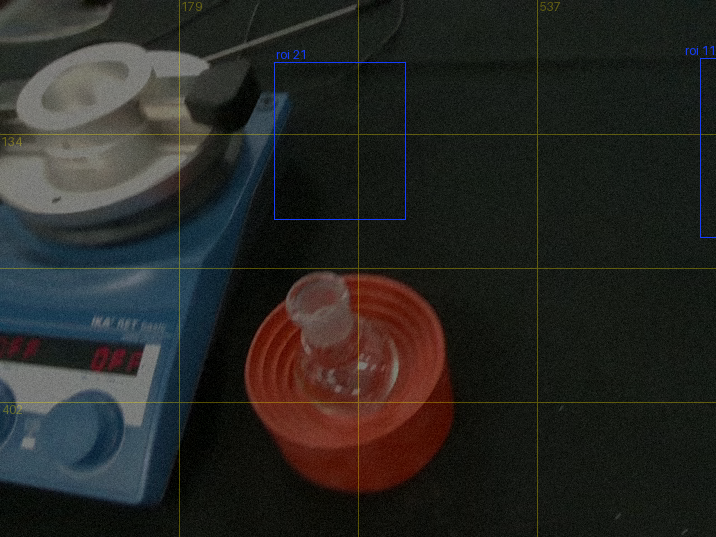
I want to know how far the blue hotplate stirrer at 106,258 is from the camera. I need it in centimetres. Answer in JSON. {"estimate_cm": 36.7}
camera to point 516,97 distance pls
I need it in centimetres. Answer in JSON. {"estimate_cm": 48.7}
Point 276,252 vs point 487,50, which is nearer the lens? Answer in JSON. {"estimate": "point 276,252"}
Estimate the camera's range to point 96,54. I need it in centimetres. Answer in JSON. {"estimate_cm": 39.4}
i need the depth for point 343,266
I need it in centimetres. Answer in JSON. {"estimate_cm": 41.4}
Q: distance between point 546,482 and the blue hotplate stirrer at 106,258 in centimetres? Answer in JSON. {"estimate_cm": 24.8}
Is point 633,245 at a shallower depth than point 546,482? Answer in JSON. {"estimate": false}
